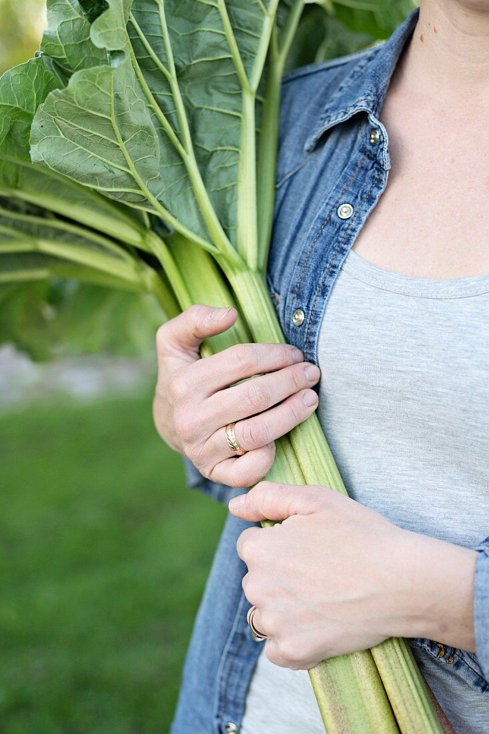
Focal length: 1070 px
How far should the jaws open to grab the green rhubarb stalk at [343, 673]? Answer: 31mm
